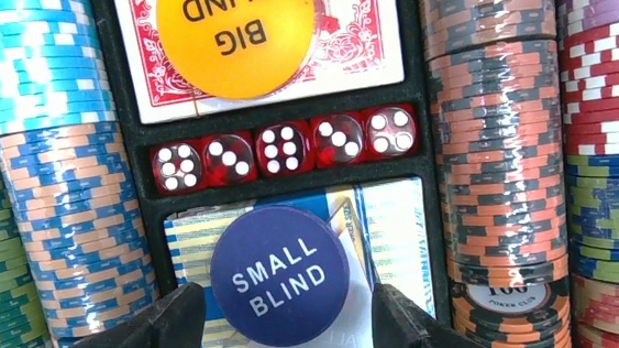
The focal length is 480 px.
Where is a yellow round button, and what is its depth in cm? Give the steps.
Pixel: (235, 13)
Opposite edges: (159, 34), (313, 34)
Size in the image = 313 − 159 = 154 px
Actual size ≈ 4.7 cm
Depth = focal length × actual size / size in the image = 480 × 4.7 / 154 = 14.6 cm
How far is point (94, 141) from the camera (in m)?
0.150
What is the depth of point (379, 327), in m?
0.130
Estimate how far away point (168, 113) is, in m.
0.161
